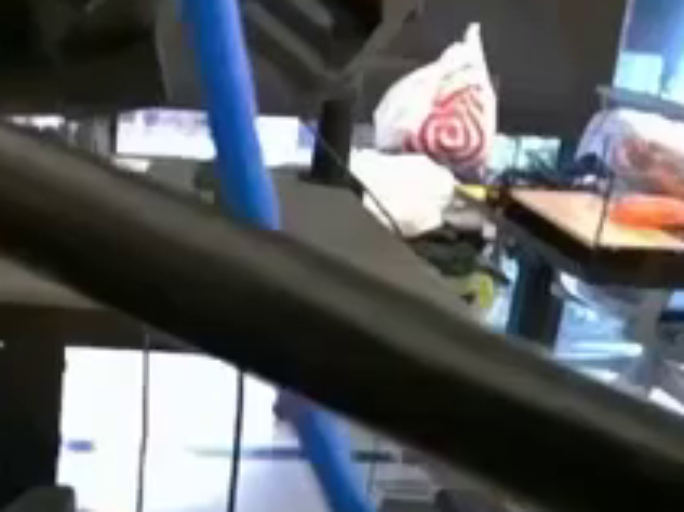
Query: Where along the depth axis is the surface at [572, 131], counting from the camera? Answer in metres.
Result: Somewhere near 3.54 m.
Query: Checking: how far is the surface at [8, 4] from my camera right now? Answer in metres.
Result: I'd say 0.33 m.
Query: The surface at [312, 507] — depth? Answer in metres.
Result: Roughly 2.59 m from the viewpoint.
